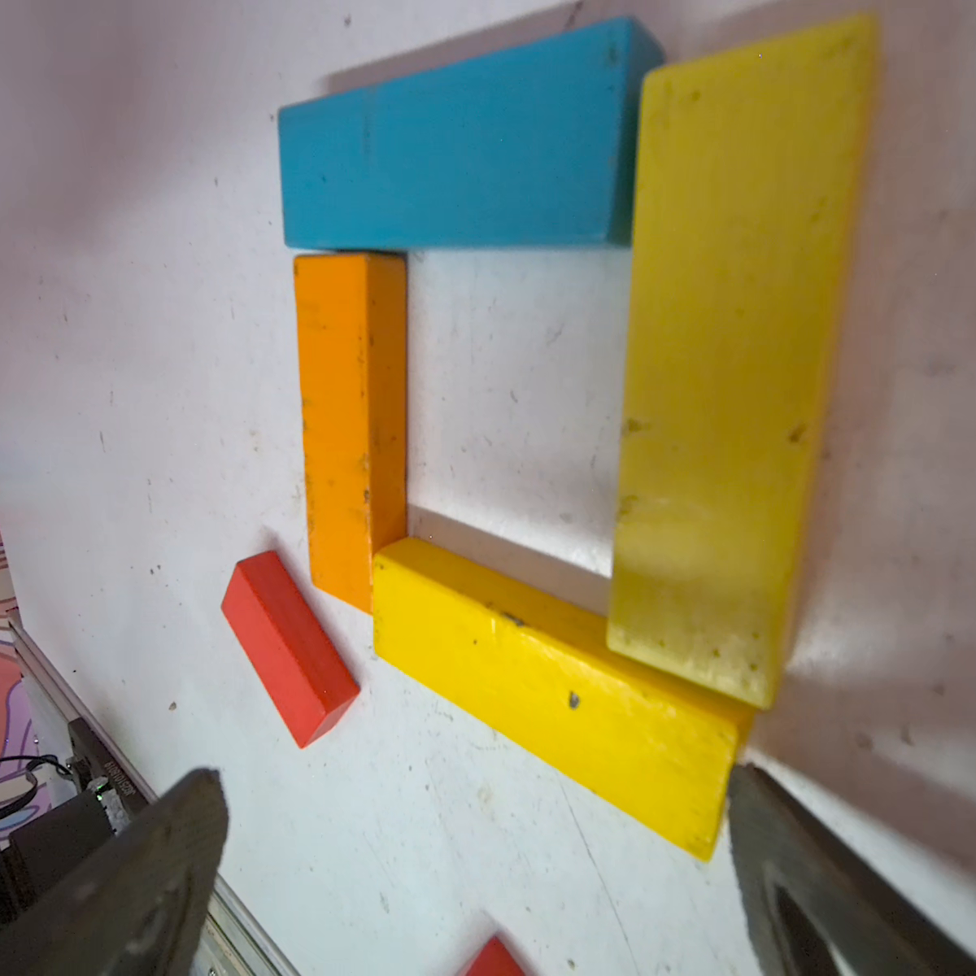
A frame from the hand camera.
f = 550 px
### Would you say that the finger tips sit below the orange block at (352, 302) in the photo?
Yes

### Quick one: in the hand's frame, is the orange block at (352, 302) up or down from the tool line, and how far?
Up by 6.6cm

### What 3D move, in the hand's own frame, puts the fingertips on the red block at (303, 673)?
Left by 6.2cm, down by 4.4cm and forward by 7.3cm

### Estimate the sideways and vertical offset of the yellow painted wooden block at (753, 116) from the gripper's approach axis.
Right by 3.6cm and up by 9.7cm

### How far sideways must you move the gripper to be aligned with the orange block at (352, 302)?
Left by 3.4cm

